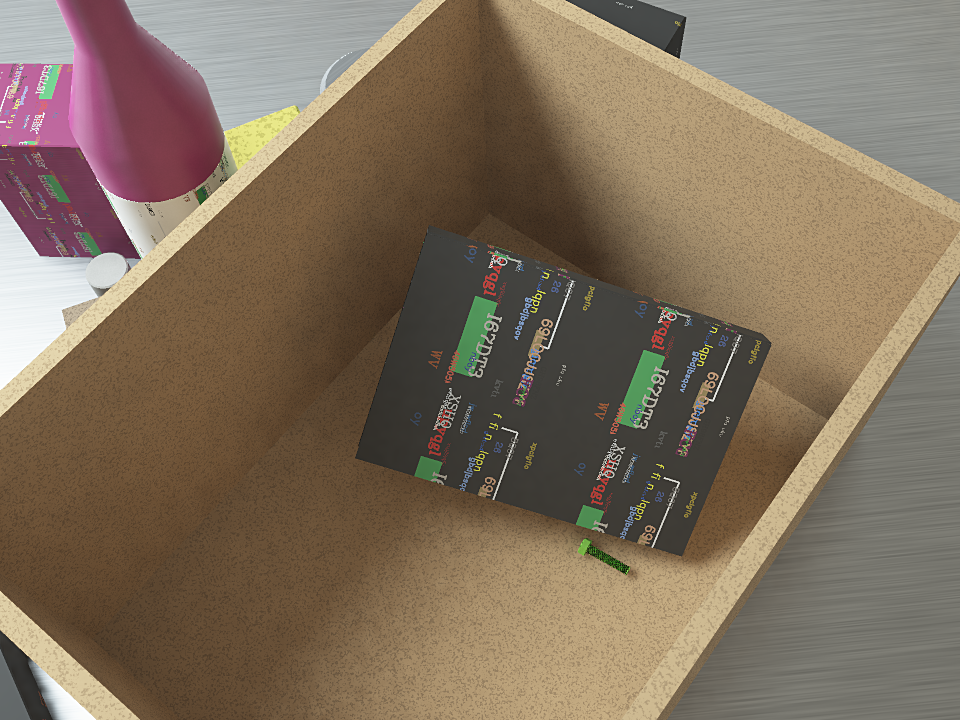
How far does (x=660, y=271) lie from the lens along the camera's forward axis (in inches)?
26.95

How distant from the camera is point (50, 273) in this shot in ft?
2.516

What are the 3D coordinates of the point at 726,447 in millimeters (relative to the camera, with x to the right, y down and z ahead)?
(139, 49, 614)

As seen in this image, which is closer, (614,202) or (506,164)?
(614,202)

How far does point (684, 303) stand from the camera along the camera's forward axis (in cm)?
69.4

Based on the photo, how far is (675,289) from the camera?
0.689m

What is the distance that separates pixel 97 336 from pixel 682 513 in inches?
13.12

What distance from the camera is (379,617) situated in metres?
0.637

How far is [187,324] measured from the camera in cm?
54.2

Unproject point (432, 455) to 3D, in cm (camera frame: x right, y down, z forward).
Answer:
(-2.7, 5.4, 61.3)

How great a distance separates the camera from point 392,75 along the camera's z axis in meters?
0.571

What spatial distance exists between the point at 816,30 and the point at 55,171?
0.570 meters

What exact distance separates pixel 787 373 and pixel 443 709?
0.290 m

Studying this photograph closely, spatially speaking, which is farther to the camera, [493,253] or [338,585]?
[338,585]

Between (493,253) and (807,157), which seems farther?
(493,253)

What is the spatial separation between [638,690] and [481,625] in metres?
0.096

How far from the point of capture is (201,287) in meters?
0.534
